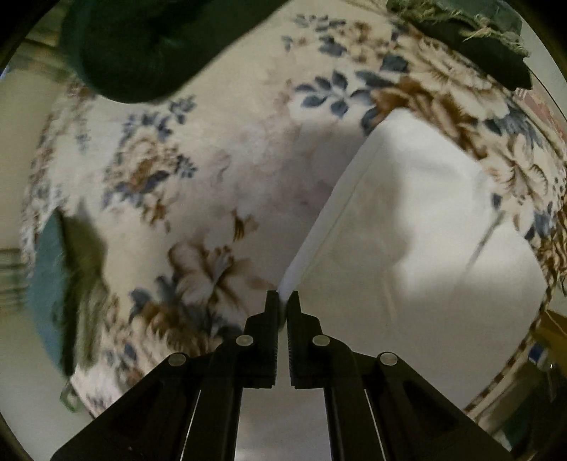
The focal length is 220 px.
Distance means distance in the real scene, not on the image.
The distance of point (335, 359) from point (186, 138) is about 25.5 centimetres.
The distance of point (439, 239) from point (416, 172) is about 5.5 centimetres.
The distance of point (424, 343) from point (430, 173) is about 13.8 centimetres.
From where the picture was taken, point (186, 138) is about 21.6 centimetres away.
